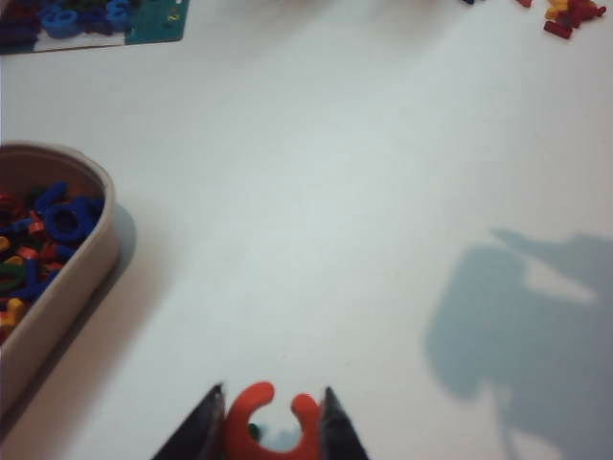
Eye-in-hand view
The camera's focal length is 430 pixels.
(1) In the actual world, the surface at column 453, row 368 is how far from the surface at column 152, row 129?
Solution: 25.9cm
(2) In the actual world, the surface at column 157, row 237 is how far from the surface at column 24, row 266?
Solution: 7.1cm
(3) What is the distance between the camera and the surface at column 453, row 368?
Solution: 22.1cm
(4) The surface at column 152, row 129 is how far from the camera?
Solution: 32.2cm
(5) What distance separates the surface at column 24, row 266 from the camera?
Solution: 24.2cm
